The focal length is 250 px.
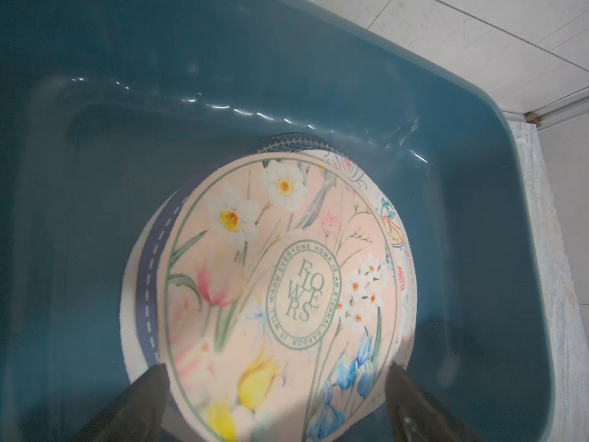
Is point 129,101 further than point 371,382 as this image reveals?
No

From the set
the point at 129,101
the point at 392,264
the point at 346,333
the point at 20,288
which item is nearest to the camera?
the point at 20,288

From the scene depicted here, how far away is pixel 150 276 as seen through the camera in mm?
129

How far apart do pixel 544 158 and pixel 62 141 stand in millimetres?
668

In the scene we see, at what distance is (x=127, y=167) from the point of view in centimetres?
13.7

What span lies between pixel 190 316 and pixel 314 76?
155 mm

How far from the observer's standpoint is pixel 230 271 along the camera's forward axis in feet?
0.47

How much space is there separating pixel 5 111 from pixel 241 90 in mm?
116

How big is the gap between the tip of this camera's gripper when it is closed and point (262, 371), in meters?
0.06

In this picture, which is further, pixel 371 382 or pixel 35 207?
pixel 371 382

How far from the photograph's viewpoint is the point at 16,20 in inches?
3.72

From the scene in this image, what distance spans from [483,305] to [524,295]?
3.0 centimetres

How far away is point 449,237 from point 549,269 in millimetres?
258

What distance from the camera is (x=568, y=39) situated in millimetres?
278

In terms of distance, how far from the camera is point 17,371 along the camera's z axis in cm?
10.3

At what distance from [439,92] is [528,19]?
0.446 feet

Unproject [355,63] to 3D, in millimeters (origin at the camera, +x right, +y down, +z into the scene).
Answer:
(37, -90, 156)

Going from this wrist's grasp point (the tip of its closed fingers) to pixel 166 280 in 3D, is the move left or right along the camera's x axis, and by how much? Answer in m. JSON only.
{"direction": "left", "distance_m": 0.064}

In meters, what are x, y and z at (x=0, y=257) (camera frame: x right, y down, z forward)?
(-0.134, 0.015, 0.104)

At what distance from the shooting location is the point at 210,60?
0.464ft

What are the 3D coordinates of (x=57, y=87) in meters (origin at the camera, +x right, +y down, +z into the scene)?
(-0.125, -0.066, 0.124)

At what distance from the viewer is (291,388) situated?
15.0cm

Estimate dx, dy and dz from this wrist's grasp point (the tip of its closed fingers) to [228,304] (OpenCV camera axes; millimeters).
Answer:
(-33, -7, 46)

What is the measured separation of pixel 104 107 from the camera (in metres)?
0.14

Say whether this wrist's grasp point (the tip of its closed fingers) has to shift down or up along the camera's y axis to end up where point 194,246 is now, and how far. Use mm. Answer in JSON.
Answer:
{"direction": "up", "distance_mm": 39}

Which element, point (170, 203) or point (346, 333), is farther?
point (346, 333)

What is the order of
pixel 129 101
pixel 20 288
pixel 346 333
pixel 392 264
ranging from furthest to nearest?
pixel 392 264, pixel 346 333, pixel 129 101, pixel 20 288
